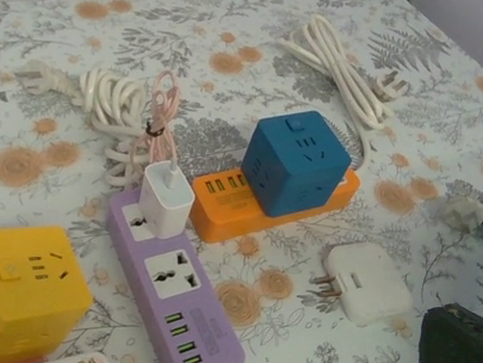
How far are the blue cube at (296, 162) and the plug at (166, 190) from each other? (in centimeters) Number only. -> 10.1
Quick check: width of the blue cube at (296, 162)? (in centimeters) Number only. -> 7.9
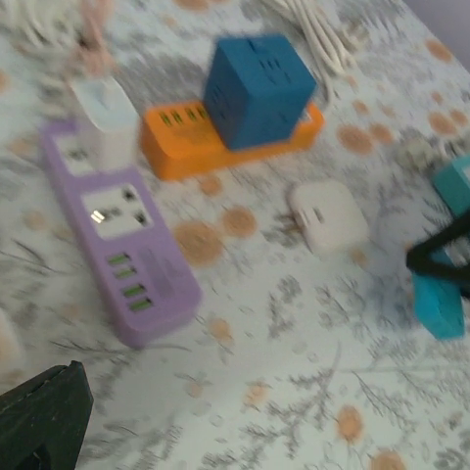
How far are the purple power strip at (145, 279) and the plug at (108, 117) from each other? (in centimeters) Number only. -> 9.8
